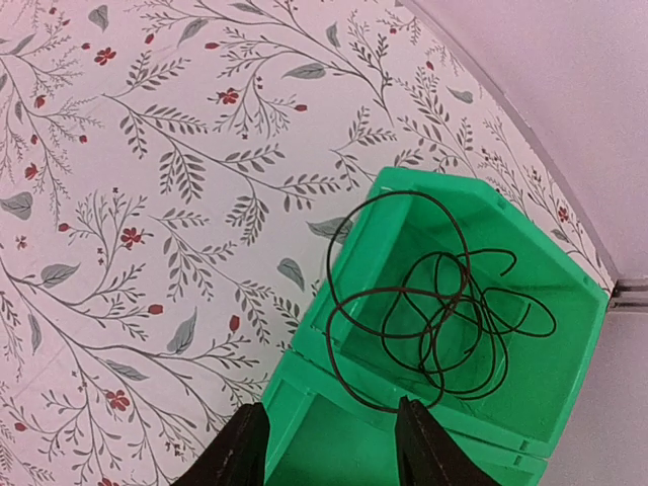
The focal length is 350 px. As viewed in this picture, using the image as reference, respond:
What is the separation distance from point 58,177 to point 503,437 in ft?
1.05

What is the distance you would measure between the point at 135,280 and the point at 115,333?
0.120ft

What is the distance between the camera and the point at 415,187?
0.19 m

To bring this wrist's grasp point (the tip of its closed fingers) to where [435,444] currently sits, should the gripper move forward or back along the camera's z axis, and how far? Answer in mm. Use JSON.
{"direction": "back", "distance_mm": 27}

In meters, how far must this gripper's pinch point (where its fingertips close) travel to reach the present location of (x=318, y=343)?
0.08

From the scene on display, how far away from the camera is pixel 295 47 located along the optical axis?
0.23 meters

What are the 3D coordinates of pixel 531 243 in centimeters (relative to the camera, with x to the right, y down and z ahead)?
(11.6, 0.1, 17.2)

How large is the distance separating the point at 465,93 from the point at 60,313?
1.159ft

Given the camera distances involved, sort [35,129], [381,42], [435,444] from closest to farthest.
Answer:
[435,444] < [35,129] < [381,42]

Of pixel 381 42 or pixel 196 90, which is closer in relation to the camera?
pixel 196 90

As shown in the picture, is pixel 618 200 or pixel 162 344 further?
pixel 618 200

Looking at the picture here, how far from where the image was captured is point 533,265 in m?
0.19

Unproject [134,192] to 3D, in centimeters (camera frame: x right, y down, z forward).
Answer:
(-12.1, -3.1, 19.5)

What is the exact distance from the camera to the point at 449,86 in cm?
26.2

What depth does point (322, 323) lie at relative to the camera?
6.98 inches

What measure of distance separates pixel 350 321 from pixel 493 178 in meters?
0.18

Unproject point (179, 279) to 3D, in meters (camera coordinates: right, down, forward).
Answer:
(-0.089, 0.024, 0.198)

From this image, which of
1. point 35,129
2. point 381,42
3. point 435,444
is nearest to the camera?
point 435,444

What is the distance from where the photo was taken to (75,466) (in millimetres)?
162

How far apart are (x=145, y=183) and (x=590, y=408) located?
46.8 cm

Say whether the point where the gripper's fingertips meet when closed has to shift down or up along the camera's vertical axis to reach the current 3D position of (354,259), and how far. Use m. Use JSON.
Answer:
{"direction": "up", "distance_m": 0.042}

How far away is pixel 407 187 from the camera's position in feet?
0.62

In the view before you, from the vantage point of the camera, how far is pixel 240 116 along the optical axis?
0.711ft

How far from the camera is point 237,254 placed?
0.681ft

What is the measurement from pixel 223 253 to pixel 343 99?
13.7cm

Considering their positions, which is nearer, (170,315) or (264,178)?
(170,315)

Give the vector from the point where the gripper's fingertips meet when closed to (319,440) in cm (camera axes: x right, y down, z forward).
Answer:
(-0.5, 8.1, 11.0)
